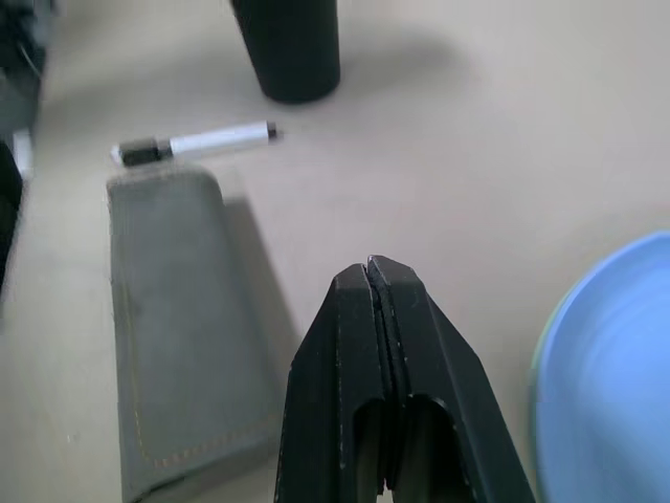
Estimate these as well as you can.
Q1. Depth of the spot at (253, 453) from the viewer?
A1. Roughly 14.1 cm

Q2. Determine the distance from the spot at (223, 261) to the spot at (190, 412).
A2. Roughly 6.8 cm

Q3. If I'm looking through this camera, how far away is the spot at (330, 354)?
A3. Roughly 6.7 cm

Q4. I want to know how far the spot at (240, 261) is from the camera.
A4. Roughly 19.1 cm

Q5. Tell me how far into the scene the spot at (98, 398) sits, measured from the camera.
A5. Roughly 18.0 cm

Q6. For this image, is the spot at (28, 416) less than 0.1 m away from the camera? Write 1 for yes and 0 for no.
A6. 0

